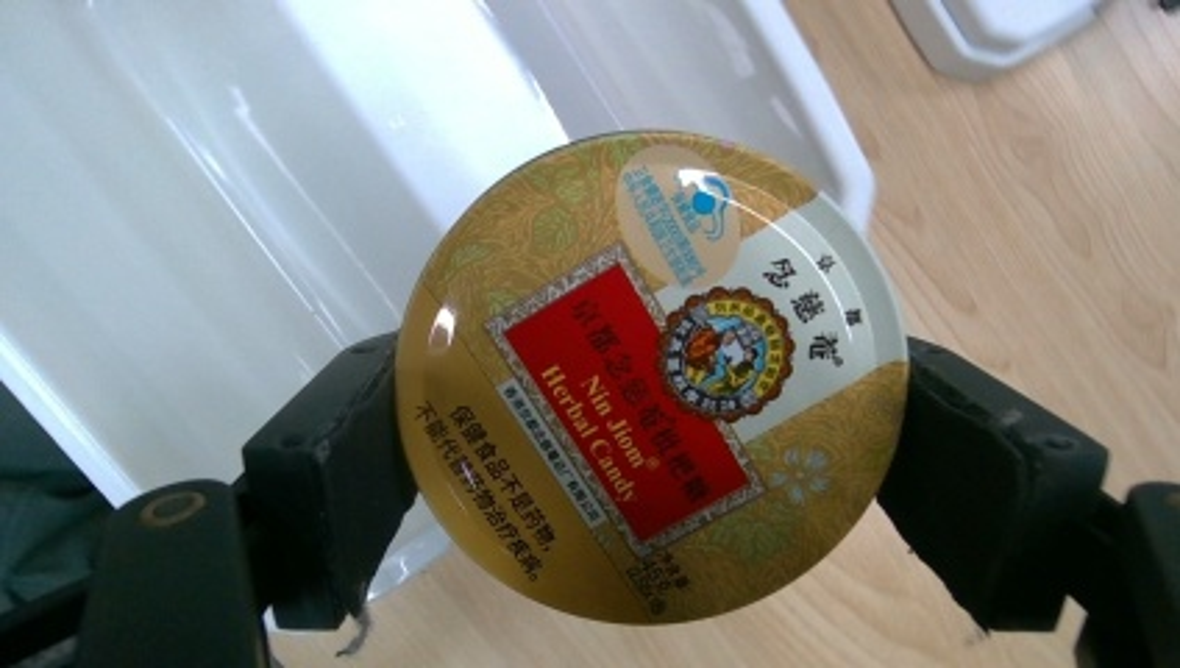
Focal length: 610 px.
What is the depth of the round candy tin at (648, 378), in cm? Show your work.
True size: about 6.4 cm
Opposite edges: (396, 378), (905, 378)
Size in pixels = 905 - 396 = 509 px
Depth = focal length * true size / size in pixels = 610 * 6.4 / 509 = 7.7 cm
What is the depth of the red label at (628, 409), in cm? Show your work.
True size: about 3.2 cm
Opposite edges: (562, 299), (690, 514)
Size in pixels = sqrt((690 - 562)^2 + (514 - 299)^2) = 250 px
Depth = focal length * true size / size in pixels = 610 * 3.2 / 250 = 7.8 cm
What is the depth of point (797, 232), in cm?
7.1
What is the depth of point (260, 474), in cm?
6.4
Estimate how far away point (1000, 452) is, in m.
0.07
